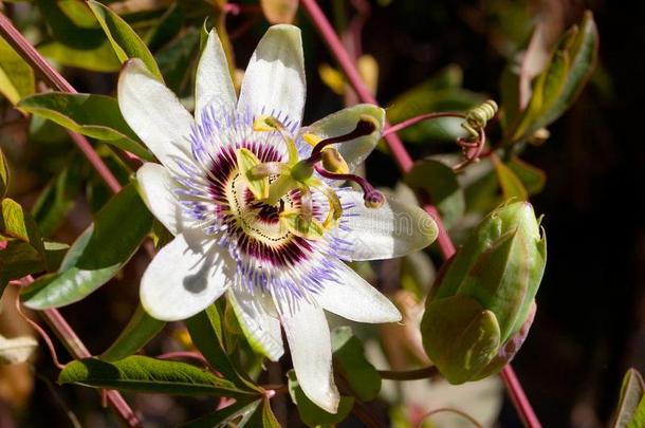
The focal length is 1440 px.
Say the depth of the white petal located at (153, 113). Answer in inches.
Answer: 10.9 in
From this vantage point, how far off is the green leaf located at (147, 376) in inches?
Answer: 11.3 in
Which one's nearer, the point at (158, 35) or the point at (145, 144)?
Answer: The point at (145, 144)
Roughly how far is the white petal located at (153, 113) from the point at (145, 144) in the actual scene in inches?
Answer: 0.3 in
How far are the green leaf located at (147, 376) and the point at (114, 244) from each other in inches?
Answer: 1.3 in
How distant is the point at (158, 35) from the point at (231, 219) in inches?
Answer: 2.6 in
